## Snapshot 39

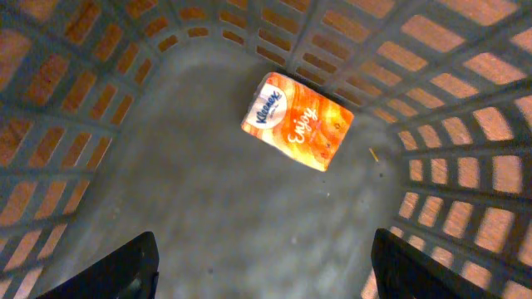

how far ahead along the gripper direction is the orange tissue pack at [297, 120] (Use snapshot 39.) approx. 172 mm
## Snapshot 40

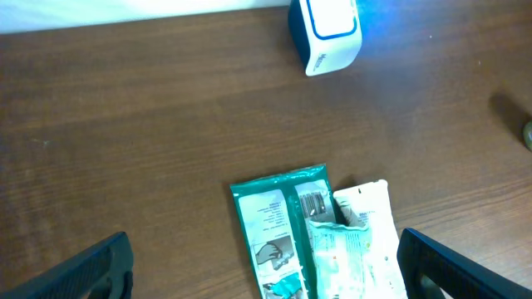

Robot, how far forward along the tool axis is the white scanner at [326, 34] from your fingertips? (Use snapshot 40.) approx. 353 mm
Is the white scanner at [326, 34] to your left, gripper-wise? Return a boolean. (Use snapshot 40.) false
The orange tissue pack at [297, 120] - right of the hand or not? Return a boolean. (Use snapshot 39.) true
